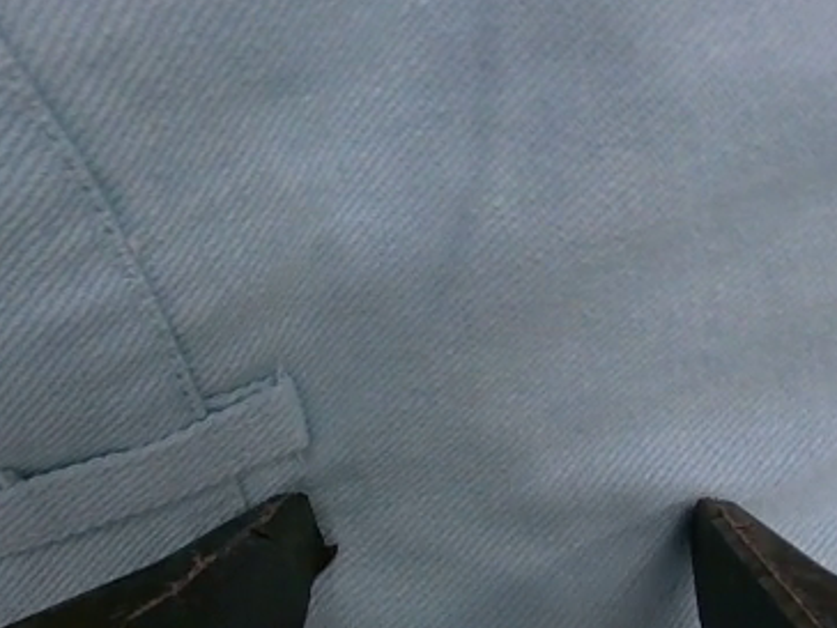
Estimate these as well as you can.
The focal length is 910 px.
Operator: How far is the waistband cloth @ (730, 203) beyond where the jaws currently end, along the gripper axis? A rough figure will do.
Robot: 3 cm
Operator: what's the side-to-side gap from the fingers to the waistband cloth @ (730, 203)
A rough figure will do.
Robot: right by 4 cm
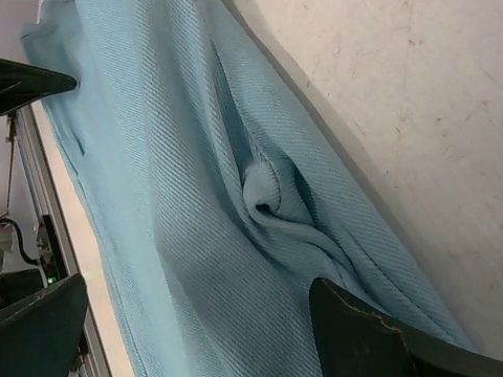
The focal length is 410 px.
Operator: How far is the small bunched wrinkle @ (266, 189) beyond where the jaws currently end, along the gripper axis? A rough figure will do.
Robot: 3 cm
